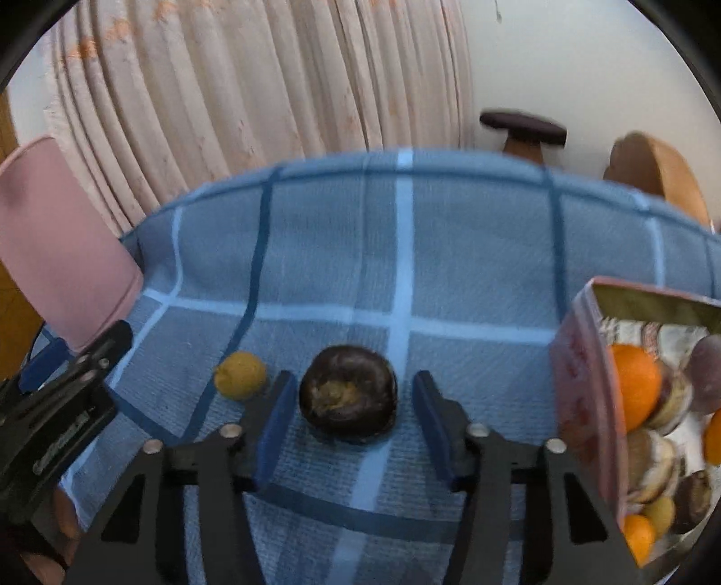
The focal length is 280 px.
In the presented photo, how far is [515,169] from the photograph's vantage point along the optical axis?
14.9 centimetres

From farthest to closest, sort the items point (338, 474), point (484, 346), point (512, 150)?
point (512, 150) > point (484, 346) > point (338, 474)

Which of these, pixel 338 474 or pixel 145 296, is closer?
pixel 338 474

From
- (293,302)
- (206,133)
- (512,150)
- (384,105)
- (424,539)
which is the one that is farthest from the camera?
(512,150)

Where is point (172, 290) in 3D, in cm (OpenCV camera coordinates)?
(-17.3, -1.7, 22.5)

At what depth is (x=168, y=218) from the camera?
224mm

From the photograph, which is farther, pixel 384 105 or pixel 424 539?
pixel 384 105

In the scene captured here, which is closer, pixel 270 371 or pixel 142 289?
pixel 270 371

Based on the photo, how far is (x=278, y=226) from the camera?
0.191m

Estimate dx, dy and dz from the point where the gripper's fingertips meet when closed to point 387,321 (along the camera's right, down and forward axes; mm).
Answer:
(19, -29, 25)

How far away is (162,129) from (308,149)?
0.612 m

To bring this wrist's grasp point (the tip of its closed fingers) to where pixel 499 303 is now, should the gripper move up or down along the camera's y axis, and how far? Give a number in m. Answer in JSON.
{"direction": "up", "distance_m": 0.039}

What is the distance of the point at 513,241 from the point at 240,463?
7.00 inches

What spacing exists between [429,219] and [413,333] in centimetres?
7.3

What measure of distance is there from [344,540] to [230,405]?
0.095 m

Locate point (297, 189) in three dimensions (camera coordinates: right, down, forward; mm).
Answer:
(-40, -88, 188)

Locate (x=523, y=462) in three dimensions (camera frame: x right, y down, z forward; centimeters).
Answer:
(5.1, 4.6, 6.1)

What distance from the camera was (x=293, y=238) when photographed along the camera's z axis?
7.40 inches

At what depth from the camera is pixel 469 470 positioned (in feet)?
0.202

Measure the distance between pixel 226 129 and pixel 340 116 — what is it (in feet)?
1.633

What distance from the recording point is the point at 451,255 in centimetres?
16.0

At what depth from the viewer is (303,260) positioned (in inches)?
7.22

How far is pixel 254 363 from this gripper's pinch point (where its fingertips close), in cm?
5.2

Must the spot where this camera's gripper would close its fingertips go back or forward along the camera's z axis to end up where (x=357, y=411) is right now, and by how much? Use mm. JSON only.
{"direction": "back", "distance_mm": 26}

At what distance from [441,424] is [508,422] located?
0.181ft

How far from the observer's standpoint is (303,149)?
1.001 metres

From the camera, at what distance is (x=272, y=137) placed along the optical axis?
87.4 centimetres
